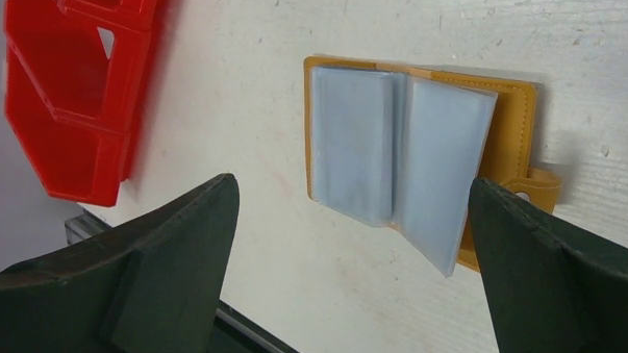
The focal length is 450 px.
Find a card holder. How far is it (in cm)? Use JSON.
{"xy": [356, 103], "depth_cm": 27.8}
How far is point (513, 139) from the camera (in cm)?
22.3
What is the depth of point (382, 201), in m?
0.277
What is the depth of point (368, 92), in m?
0.271
